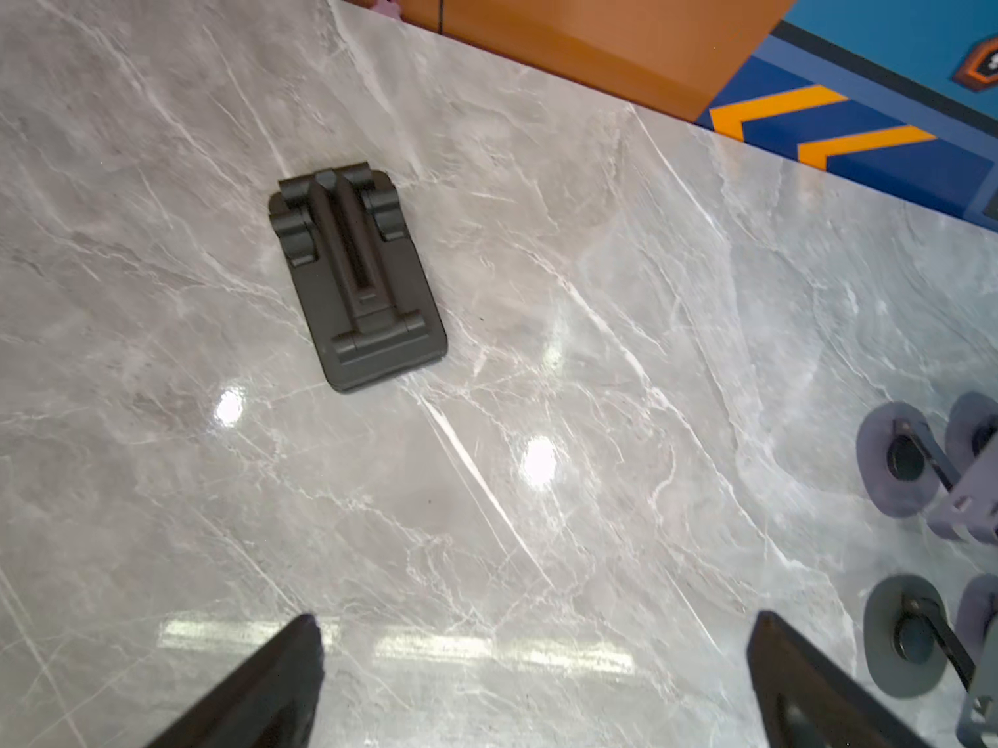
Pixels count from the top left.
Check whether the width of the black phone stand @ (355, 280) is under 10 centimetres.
yes
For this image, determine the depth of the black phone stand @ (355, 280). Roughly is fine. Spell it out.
twenty-three centimetres
